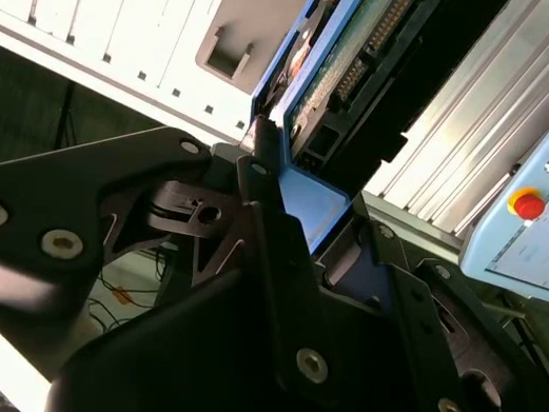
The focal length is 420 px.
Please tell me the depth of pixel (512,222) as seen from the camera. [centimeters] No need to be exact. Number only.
50
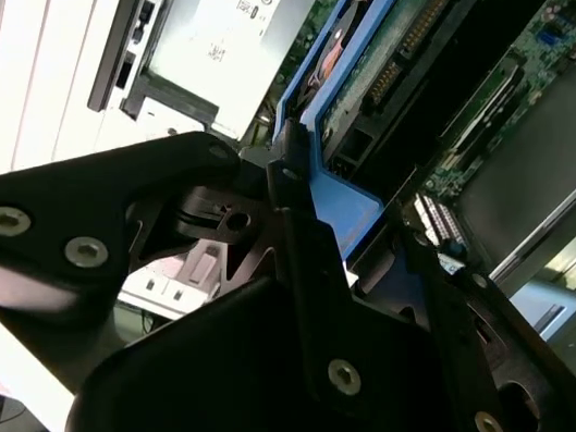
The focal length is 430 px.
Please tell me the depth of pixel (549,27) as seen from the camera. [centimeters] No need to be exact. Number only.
38
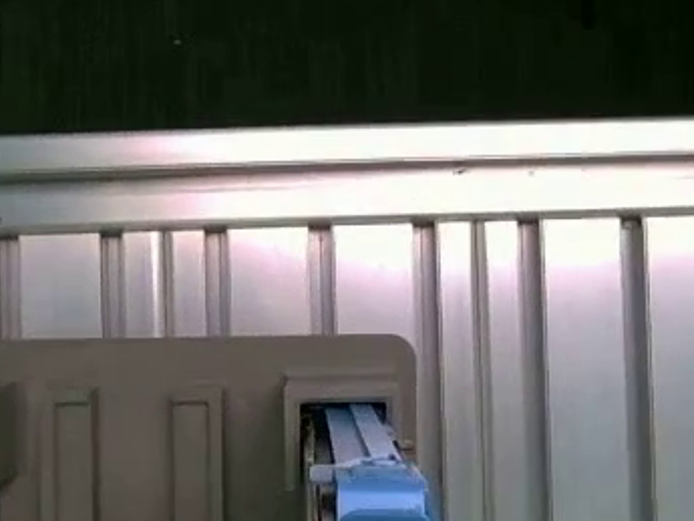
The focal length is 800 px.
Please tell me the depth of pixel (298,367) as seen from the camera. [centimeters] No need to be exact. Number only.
29
